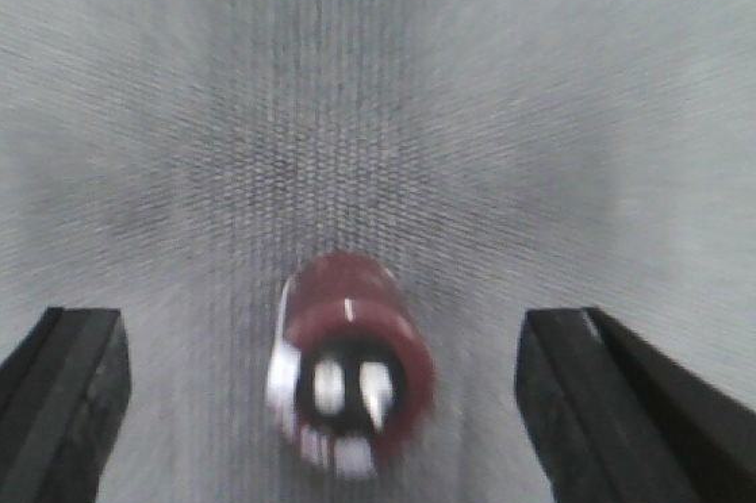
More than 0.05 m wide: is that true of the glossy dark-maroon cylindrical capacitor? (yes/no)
No.
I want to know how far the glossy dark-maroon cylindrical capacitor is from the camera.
0.121 m.
